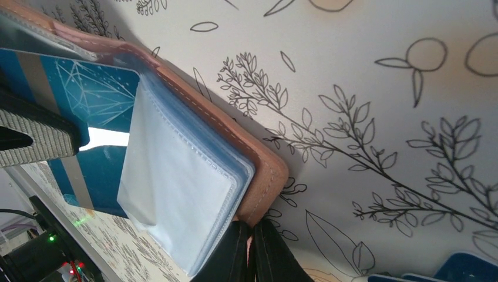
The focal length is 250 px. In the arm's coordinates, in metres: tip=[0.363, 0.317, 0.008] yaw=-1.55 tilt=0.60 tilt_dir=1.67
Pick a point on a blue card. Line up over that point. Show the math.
Blue card: pixel (85, 90)
Going straight down, the gripper lands at: (259, 228)
Offset right in the image ≈ -0.069 m
Offset up in the image ≈ 0.048 m
Image right, in the arm's axes = (cos(yaw), sin(yaw)) = (cos(-1.55), sin(-1.55)) = (0.021, -1.000)
Image up, in the arm's axes = (-sin(yaw), cos(yaw)) = (1.000, 0.021)
Move = offset right × image right + offset up × image up = -0.069 × (0.021, -1.000) + 0.048 × (1.000, 0.021) = (0.047, 0.070) m
Goal = tip + move = (0.363, 0.317) + (0.047, 0.070) = (0.410, 0.387) m
Distance to move = √(0.047² + 0.070²) = 0.084 m
Already lined up (within 0.02 m)? 0.084 ≥ 0.02, so no
